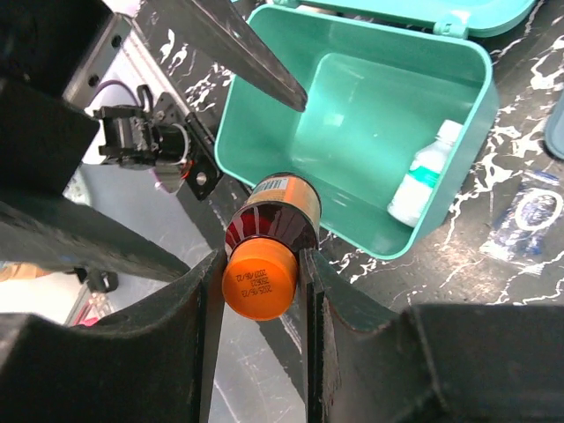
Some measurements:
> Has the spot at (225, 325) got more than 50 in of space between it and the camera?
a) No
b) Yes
a)
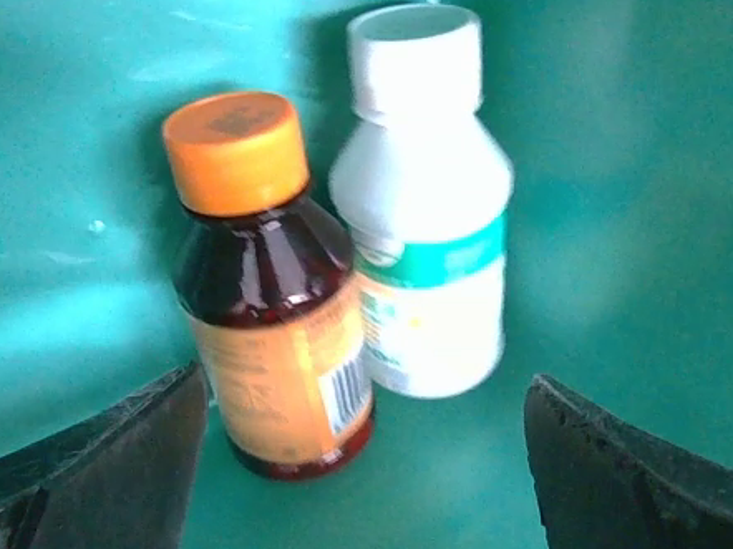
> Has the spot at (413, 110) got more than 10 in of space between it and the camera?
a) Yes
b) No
b)
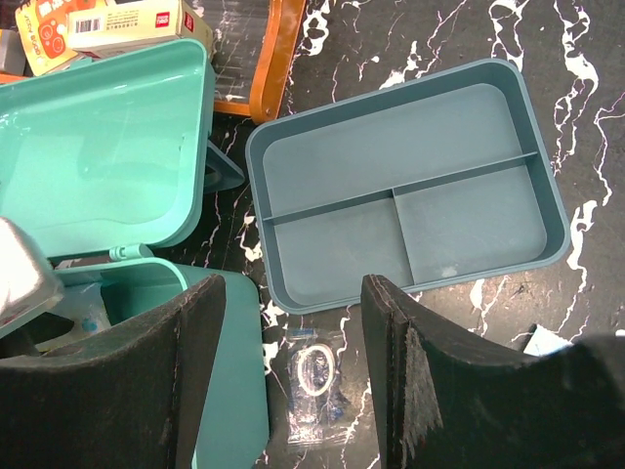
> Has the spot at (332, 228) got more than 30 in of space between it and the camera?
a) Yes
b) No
b)
